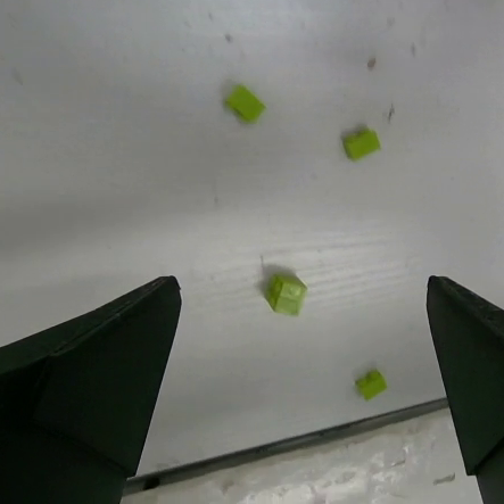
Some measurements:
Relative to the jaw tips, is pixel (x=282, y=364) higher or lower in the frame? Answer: Lower.
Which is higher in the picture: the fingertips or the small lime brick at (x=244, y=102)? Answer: The small lime brick at (x=244, y=102).
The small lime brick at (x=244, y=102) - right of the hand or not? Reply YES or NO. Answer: NO.
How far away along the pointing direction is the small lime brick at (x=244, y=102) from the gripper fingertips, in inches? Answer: ~3.6 inches.
